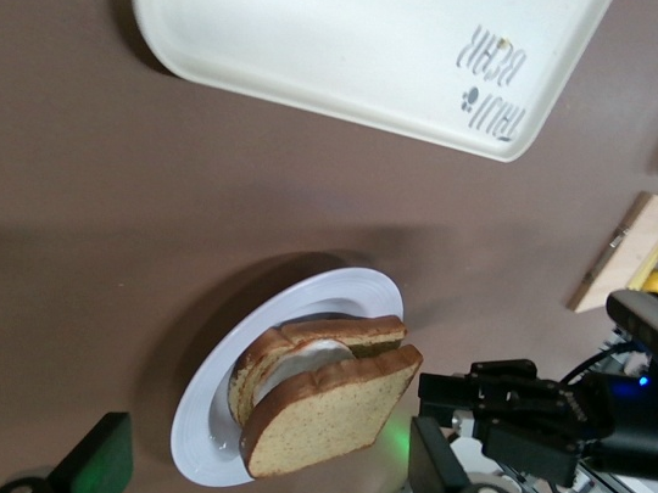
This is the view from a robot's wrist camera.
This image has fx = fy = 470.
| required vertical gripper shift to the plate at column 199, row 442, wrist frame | 8.3 cm down |
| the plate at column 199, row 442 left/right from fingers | 6.4 cm left |
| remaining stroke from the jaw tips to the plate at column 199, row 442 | 17.1 cm |
